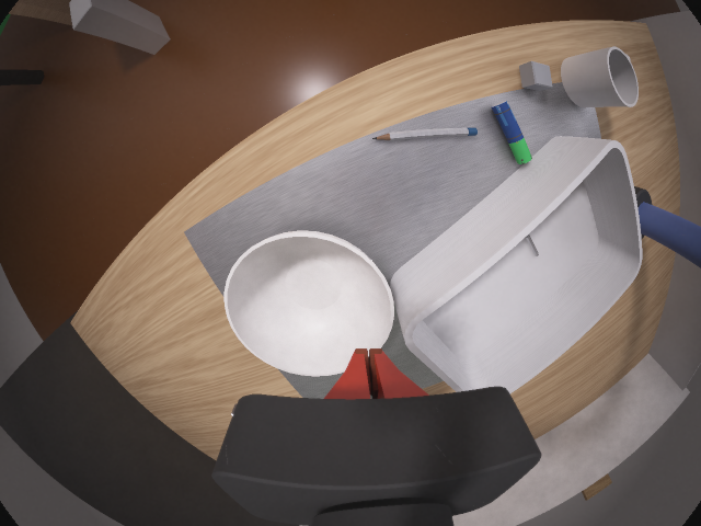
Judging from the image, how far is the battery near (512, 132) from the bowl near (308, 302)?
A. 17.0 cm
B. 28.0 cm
B
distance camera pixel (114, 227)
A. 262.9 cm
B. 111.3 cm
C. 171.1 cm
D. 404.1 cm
B
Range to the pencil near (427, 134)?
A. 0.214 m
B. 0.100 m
A
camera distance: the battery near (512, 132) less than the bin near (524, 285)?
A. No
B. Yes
B
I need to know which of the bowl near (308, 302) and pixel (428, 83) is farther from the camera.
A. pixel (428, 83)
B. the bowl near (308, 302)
B
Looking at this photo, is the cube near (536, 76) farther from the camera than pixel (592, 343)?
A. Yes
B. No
B
